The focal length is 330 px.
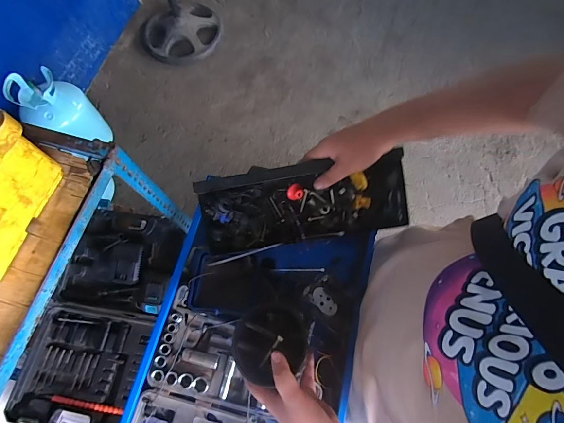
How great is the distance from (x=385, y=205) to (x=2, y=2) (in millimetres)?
1391

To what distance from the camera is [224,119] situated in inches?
58.81

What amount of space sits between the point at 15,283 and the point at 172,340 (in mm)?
253

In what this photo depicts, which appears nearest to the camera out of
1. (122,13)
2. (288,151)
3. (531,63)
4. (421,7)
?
(531,63)

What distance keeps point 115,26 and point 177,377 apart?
5.553 ft

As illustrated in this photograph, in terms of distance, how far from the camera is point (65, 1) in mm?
1290

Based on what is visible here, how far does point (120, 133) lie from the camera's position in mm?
1447

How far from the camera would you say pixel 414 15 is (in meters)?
1.883

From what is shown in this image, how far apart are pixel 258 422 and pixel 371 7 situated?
80.04 inches

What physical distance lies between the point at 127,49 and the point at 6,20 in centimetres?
60.2

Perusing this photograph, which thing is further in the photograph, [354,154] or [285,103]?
[285,103]

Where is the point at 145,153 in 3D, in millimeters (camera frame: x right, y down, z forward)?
(-586, -248, 1415)

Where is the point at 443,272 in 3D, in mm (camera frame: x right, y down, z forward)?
(143, 54, 292)

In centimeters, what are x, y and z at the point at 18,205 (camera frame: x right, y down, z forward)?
(-31.1, -0.7, 38.9)

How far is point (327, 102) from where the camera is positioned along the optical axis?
151.8 centimetres

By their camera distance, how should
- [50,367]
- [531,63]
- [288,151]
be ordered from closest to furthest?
[531,63]
[50,367]
[288,151]

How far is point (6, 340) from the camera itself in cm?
38.6

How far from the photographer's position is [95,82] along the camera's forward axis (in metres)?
1.540

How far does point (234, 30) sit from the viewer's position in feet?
5.273

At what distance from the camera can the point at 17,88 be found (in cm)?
112.3

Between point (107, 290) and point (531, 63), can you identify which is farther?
point (107, 290)

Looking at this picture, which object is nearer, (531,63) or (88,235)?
(531,63)

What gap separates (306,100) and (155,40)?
2.664 ft
